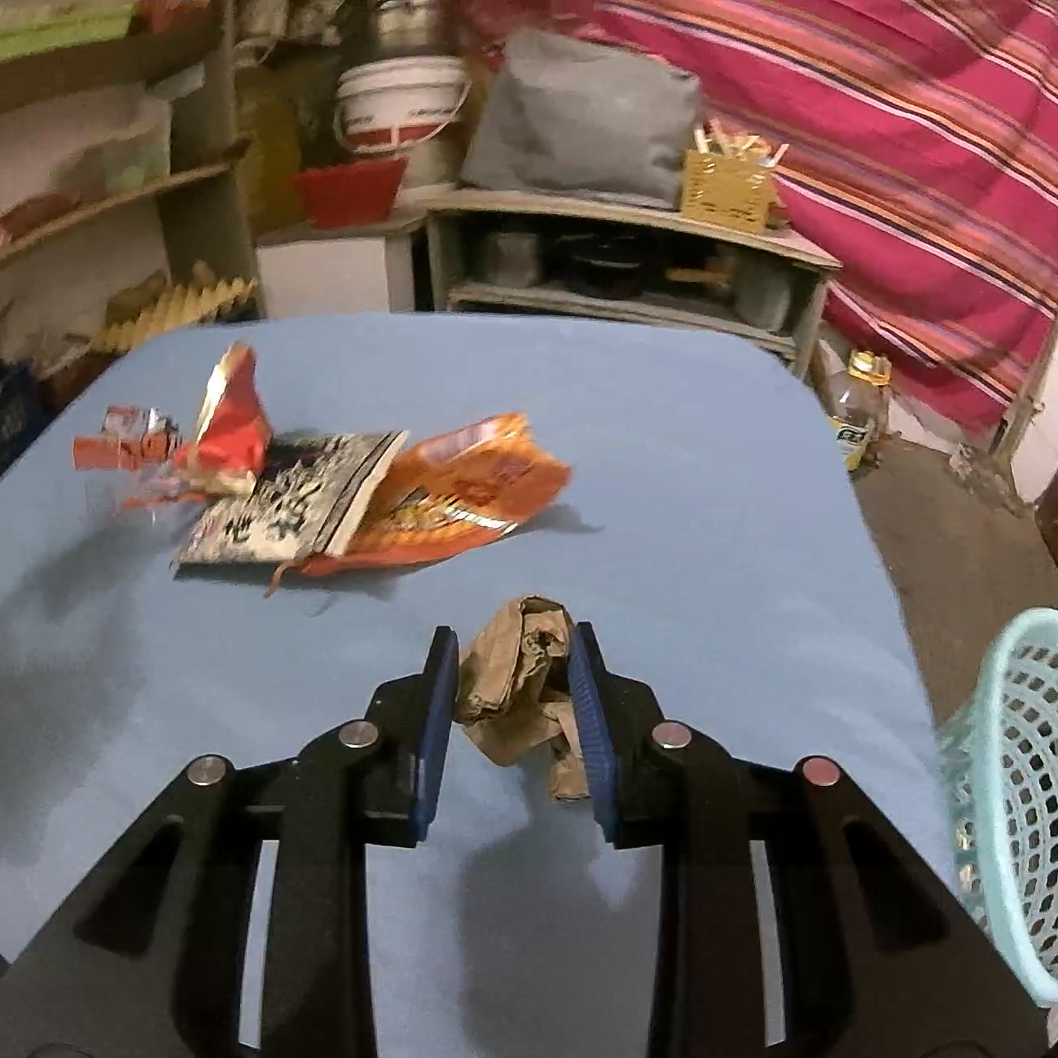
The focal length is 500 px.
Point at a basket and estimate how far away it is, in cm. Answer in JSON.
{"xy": [726, 191], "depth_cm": 66.8}
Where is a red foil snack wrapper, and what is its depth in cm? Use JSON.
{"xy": [455, 493], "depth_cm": 24.5}
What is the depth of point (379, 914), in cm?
12.3
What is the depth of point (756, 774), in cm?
6.7
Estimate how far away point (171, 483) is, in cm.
25.6
